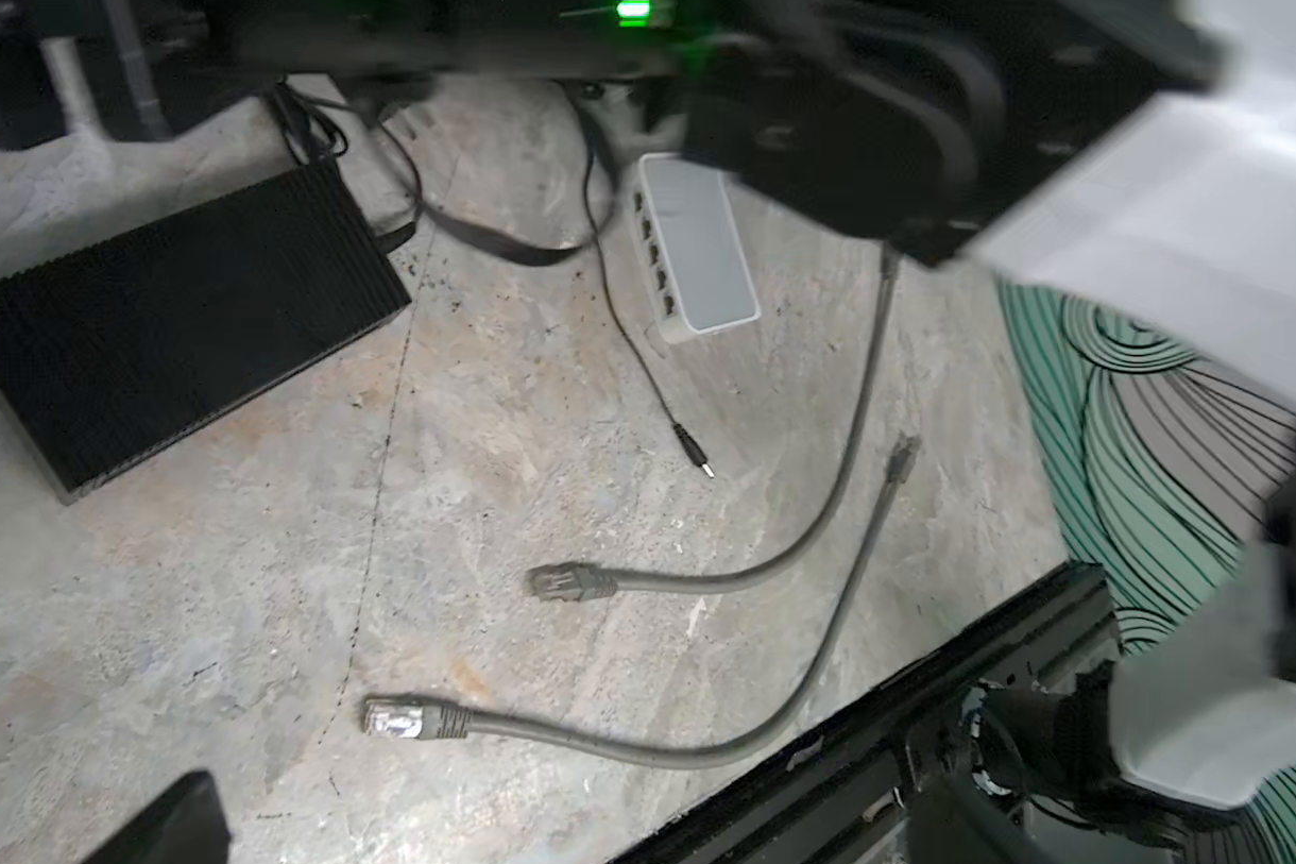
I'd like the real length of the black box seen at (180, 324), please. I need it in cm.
I'd say 14.1 cm.
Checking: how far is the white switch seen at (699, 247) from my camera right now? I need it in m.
It's 0.425 m away.
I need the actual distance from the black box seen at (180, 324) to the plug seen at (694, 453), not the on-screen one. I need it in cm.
About 27.1 cm apart.
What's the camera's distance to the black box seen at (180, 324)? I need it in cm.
Estimated at 25.4 cm.
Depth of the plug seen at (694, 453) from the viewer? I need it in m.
Approximately 0.415 m.
